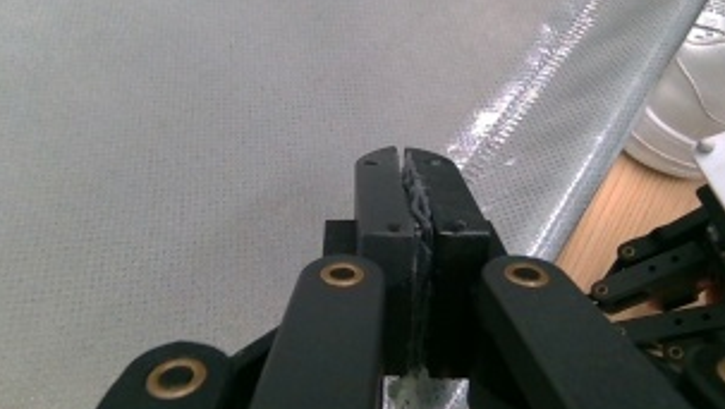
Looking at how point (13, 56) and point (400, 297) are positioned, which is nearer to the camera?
point (400, 297)

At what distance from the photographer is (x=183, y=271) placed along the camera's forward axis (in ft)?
0.45

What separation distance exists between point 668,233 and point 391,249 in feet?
0.65

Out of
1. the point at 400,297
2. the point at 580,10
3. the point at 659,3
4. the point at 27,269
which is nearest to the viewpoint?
the point at 400,297

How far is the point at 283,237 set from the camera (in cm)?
14.8

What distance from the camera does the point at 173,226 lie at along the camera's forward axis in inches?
5.65

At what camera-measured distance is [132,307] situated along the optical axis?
0.425 ft

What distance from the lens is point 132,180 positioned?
0.15 meters

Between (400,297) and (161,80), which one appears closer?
(400,297)

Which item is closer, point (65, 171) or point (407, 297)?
point (407, 297)

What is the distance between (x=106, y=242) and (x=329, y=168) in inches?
2.61

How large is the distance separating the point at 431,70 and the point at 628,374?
0.14 m

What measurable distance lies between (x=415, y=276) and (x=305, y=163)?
0.08 m

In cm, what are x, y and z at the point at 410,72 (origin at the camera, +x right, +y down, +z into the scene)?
(1.6, -4.5, 17.6)

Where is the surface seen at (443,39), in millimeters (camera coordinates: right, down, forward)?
(28, -58, 182)

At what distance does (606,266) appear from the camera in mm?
328

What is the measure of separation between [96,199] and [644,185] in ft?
1.13

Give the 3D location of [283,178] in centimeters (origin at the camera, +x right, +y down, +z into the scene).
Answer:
(-2.4, -0.8, 15.8)

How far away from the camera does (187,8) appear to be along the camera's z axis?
17.3cm

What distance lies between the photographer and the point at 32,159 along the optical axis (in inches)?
5.64

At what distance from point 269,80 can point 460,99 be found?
0.209 ft

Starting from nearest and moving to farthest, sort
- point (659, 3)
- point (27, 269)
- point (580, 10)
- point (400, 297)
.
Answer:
1. point (400, 297)
2. point (27, 269)
3. point (659, 3)
4. point (580, 10)

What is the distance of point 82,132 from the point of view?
0.495ft
